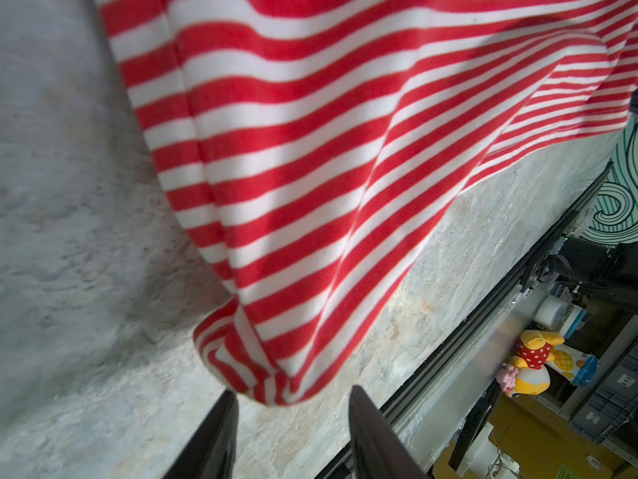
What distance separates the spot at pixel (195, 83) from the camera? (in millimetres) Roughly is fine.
roughly 60 mm

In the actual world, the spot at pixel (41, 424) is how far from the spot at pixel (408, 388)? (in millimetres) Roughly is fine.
roughly 326 mm

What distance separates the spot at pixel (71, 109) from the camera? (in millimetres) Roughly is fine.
roughly 59 mm

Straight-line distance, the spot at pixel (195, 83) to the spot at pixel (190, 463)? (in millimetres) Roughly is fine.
roughly 81 mm

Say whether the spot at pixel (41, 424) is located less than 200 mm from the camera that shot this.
yes

